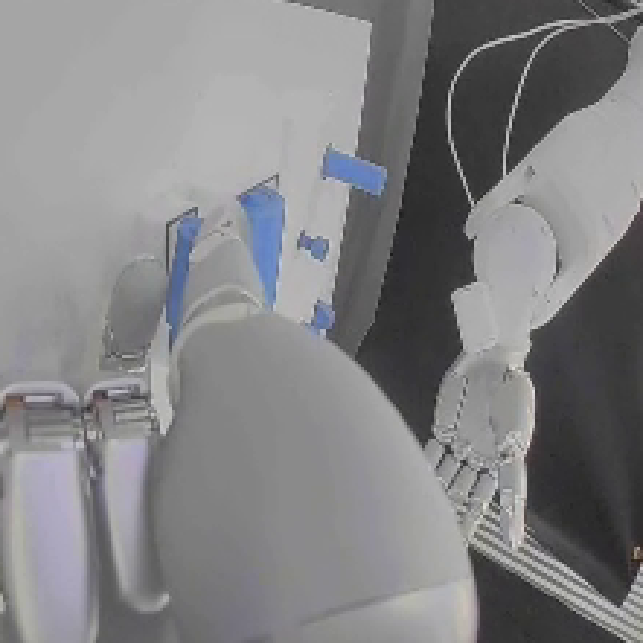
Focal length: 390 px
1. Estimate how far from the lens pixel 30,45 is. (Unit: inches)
2.9 inches.
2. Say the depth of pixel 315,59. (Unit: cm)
23.3 centimeters.
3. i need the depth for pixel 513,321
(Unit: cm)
33.8 centimeters.
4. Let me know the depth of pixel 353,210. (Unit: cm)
42.3 centimeters.
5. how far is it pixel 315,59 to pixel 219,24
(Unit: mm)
104 millimeters.
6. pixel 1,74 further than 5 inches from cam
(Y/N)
N.
